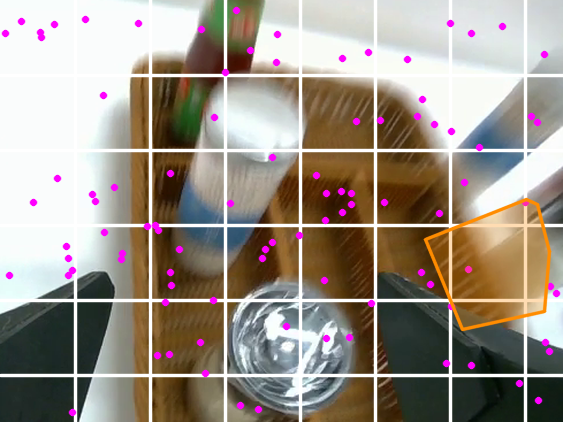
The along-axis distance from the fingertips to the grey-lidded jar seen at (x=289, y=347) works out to 0.010m.
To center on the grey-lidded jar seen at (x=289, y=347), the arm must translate right.
